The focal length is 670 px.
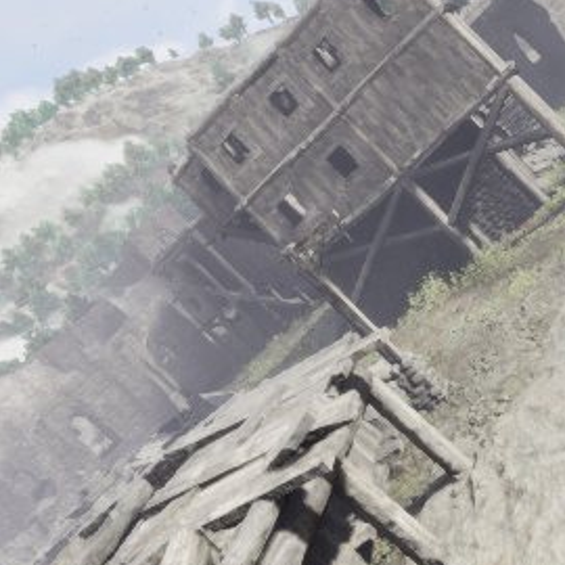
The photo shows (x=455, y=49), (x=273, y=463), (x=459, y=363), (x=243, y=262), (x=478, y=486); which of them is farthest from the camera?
(x=243, y=262)

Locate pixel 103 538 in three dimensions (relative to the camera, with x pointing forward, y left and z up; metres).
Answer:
(12.47, 2.68, -4.04)

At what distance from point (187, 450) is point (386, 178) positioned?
12786 mm

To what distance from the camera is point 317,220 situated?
2273cm

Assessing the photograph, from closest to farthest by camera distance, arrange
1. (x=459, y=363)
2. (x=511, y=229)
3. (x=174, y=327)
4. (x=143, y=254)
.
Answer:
(x=459, y=363)
(x=511, y=229)
(x=174, y=327)
(x=143, y=254)

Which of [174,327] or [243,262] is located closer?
[243,262]

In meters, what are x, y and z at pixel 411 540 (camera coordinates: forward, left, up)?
(9.45, -1.83, -3.45)

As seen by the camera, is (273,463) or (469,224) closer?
(273,463)

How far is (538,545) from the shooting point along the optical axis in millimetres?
8612

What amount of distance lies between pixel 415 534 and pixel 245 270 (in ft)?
132

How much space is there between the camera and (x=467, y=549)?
9.71m

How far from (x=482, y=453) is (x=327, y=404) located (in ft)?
13.7

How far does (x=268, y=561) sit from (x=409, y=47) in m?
16.5

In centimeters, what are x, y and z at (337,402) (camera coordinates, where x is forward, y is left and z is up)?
(883, -78, -148)

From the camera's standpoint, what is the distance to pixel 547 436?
10512 mm

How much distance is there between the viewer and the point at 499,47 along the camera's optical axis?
3216 cm

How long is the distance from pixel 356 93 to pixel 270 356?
24.3 m

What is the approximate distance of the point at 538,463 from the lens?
9932mm

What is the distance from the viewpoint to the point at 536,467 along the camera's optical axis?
987 centimetres

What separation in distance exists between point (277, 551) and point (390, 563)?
4647 mm

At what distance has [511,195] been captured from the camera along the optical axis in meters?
22.5

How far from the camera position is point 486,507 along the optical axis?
1023 centimetres

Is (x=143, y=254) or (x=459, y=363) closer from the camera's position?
(x=459, y=363)
